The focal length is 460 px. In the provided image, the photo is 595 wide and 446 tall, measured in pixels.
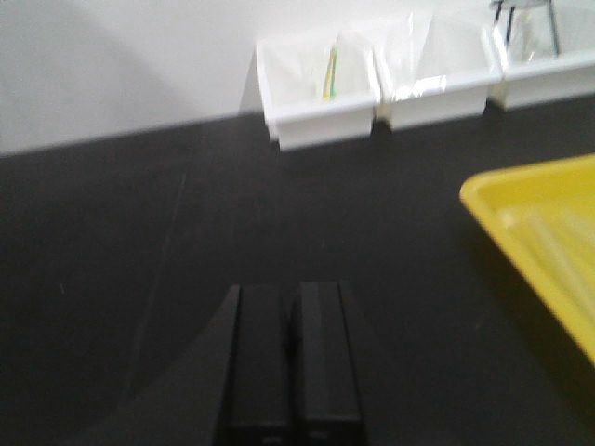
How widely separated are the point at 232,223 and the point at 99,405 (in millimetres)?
226

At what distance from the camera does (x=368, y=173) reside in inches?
21.51

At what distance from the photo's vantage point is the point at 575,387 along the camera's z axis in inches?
10.71

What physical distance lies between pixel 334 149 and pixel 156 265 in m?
0.289

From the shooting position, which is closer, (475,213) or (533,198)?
(475,213)

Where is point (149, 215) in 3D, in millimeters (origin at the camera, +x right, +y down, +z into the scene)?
(-164, 14, 545)

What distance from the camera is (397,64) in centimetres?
79.3

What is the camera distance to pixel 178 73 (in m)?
0.787

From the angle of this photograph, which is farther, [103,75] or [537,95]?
[103,75]

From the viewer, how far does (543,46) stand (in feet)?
2.264

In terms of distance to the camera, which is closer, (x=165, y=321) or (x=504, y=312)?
(x=504, y=312)

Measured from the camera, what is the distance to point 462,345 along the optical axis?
31.1 centimetres

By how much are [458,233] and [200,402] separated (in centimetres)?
38.5

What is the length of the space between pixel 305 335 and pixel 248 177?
50.7 cm

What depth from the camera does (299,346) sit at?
3.53 inches

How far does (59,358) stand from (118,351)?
4.8cm

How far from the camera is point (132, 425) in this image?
64 mm

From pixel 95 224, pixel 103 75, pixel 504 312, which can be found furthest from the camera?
pixel 103 75

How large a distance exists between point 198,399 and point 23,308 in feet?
1.400

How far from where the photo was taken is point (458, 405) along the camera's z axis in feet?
0.903

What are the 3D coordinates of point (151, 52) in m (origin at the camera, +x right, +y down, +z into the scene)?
(-0.227, -0.251, 0.766)

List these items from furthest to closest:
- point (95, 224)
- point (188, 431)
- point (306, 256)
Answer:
point (95, 224), point (306, 256), point (188, 431)

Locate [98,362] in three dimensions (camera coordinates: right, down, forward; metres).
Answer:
(-0.144, 0.122, 0.352)
